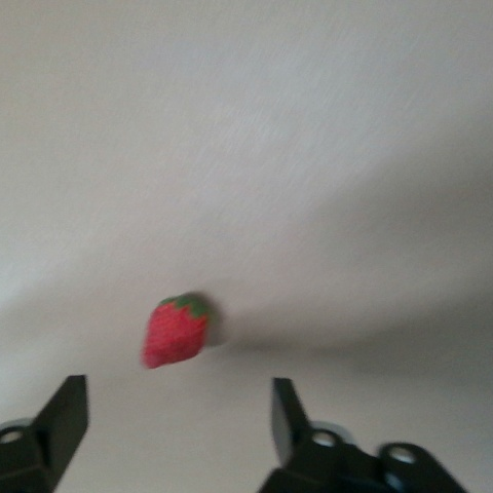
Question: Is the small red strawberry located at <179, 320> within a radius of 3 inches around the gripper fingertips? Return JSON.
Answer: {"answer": true}

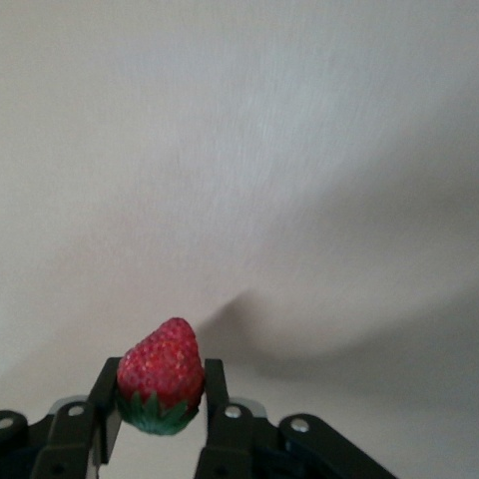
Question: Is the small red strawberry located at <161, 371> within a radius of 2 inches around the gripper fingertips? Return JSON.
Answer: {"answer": true}

